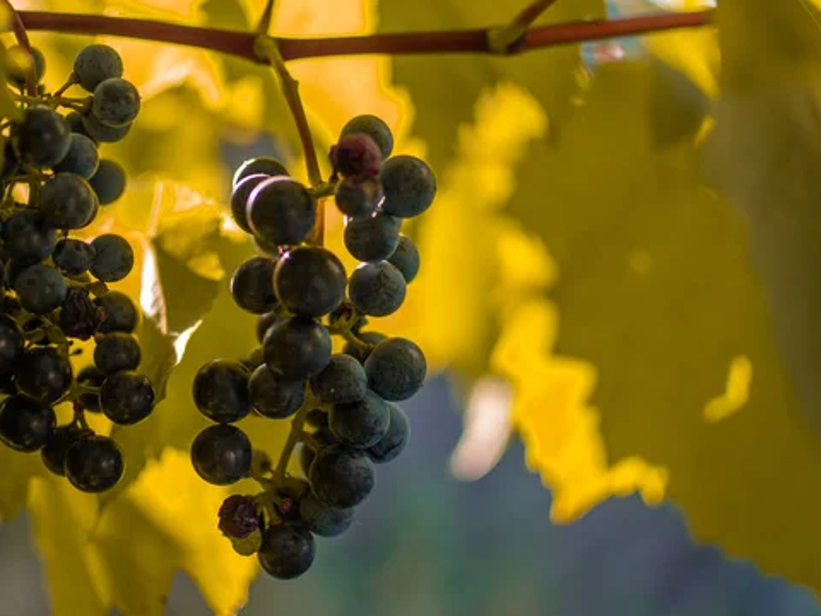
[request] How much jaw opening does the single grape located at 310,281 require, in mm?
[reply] Maybe 14 millimetres.
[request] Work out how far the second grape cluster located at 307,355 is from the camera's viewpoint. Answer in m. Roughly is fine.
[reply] Approximately 0.28 metres.
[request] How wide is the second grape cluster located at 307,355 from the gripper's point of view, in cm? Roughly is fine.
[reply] I'd say 4 centimetres.
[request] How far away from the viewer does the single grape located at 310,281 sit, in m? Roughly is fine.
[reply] It's about 0.28 metres away.
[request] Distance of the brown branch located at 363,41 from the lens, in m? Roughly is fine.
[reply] Close to 0.35 metres.
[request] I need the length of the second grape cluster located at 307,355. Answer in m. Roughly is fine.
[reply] Estimated 0.09 metres.
